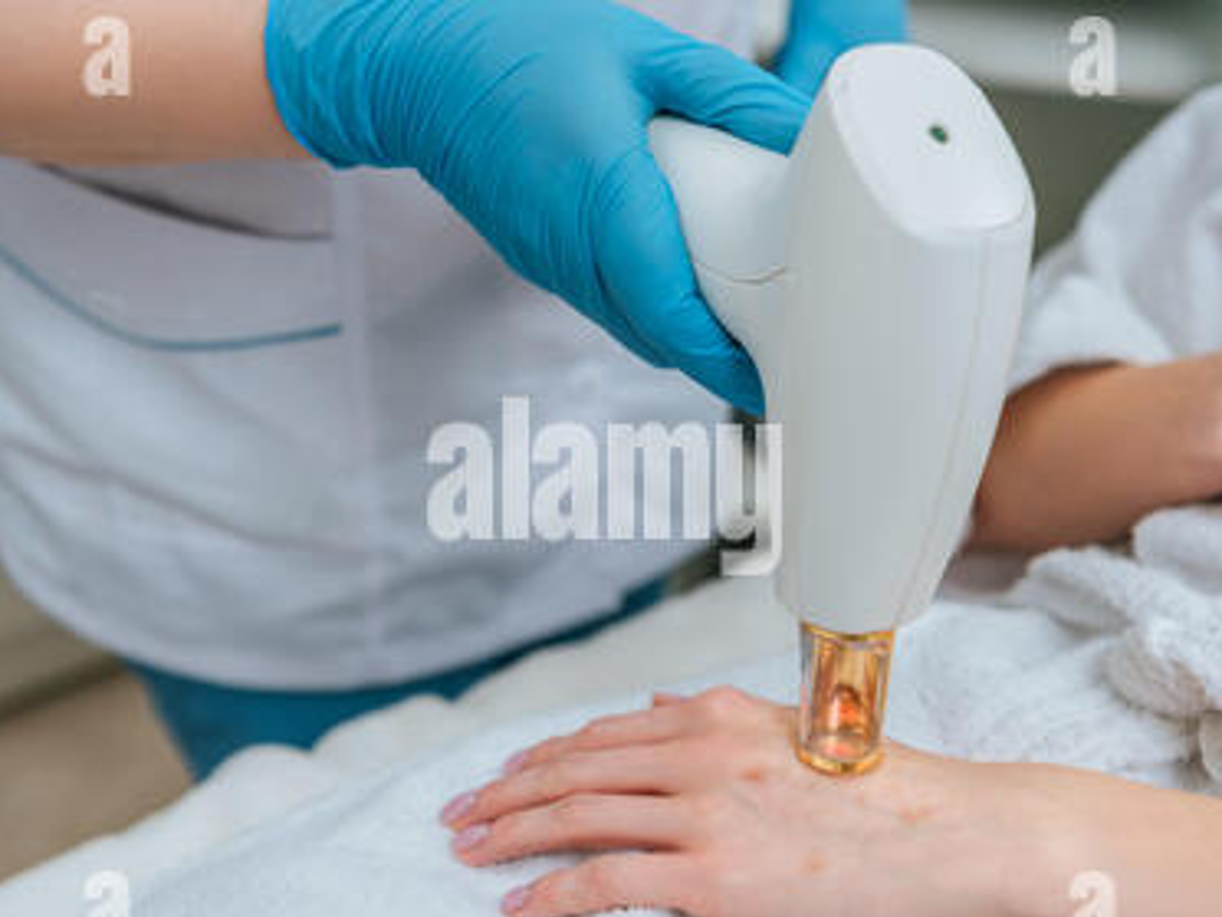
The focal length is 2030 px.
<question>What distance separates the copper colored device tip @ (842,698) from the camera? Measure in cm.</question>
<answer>64.4 cm</answer>
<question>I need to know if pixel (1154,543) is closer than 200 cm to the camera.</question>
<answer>yes</answer>
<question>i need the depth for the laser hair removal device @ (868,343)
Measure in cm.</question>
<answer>53.1 cm</answer>
